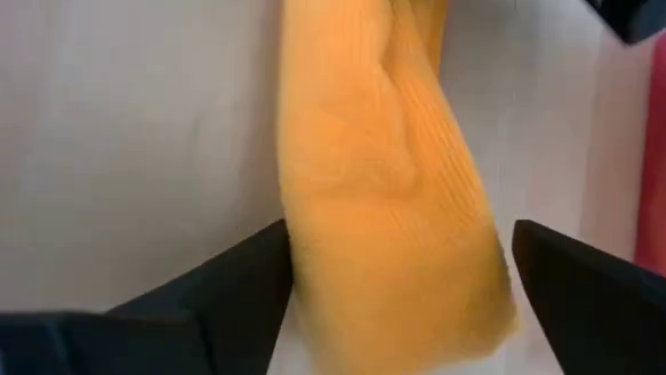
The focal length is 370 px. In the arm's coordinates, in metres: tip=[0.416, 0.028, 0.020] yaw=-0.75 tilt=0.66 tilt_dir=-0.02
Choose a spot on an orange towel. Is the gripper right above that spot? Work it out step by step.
Orange towel: pixel (402, 285)
Spot straight below the gripper: (400, 238)
Gap right in the picture ≈ -0.007 m
Gap up in the picture ≈ -0.010 m
Picture right, in the arm's axes = (cos(yaw), sin(yaw)) = (cos(-0.75), sin(-0.75)) = (0.732, -0.682)
Picture up, in the arm's axes = (-sin(yaw), cos(yaw)) = (0.682, 0.732)
Move = gap right × picture right + gap up × picture up = -0.007 × (0.732, -0.682) + (-0.010) × (0.682, 0.732) = (-0.012, -0.003) m
New position = tip + move = (0.416, 0.028) + (-0.012, -0.003) = (0.404, 0.025) m
Distance to move = √((-0.012)² + (-0.003)²) = 0.012 m
Lined up (within 0.02 m)? 0.012 < 0.02, so yes
